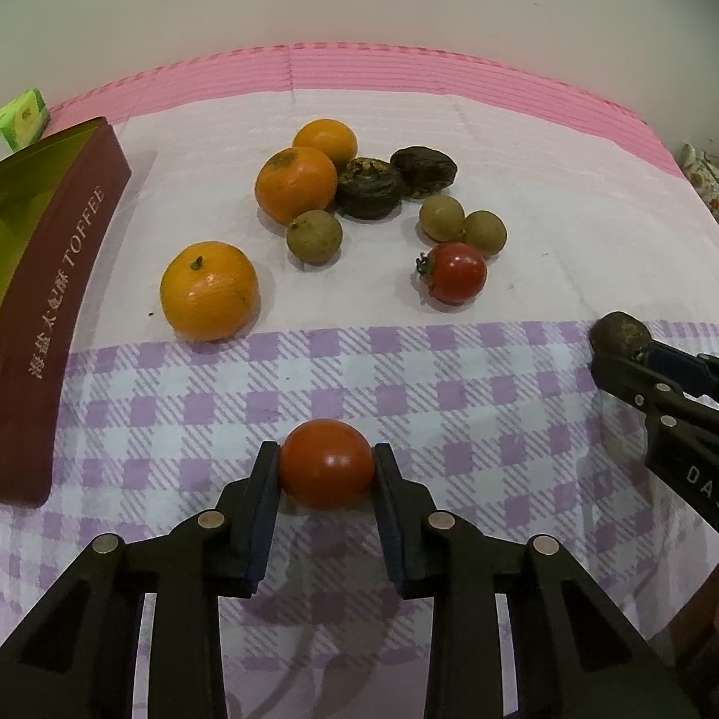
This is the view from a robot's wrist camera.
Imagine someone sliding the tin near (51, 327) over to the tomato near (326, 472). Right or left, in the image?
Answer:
right
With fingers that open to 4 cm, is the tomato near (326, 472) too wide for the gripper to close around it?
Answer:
No
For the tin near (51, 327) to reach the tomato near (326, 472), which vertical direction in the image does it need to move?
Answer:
down
